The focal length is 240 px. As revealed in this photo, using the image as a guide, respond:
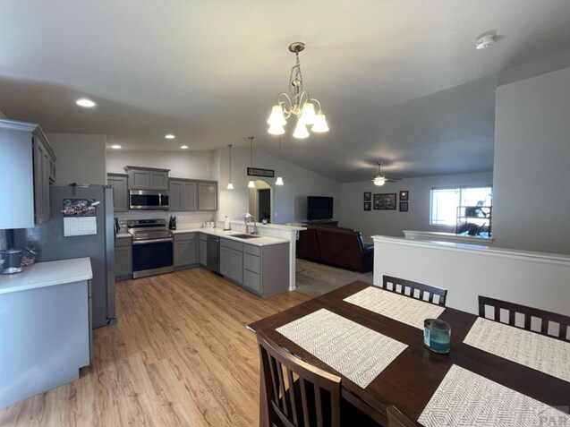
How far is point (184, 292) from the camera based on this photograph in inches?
157

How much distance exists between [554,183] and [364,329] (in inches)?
108

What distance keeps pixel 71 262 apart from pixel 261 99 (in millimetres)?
2750

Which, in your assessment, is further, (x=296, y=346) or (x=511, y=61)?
(x=511, y=61)

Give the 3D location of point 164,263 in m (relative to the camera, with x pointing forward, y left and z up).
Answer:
(4.92, 2.43, -1.01)

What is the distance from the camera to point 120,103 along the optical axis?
2773mm

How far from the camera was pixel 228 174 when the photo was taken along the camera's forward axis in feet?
20.0

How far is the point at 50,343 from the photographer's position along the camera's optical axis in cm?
197

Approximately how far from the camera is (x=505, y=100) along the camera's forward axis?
2.76 metres

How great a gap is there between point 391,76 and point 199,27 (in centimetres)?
194

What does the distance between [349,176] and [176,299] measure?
705 centimetres

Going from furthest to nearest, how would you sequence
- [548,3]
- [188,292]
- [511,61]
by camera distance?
[188,292] > [511,61] > [548,3]

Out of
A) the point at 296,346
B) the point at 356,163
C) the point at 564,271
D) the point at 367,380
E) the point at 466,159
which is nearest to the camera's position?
the point at 367,380

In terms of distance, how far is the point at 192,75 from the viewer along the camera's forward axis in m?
2.31

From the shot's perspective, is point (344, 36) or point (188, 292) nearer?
point (344, 36)

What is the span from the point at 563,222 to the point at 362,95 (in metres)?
2.48

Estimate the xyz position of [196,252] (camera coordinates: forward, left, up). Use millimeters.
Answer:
(5436, 1966, -879)

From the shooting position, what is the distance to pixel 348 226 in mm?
9829

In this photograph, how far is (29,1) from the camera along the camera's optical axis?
136 cm

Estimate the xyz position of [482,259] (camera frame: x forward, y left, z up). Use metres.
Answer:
(2.32, -1.88, -0.44)

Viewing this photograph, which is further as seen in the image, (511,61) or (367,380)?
(511,61)

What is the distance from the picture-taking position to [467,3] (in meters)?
1.55

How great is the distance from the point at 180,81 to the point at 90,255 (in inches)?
85.4
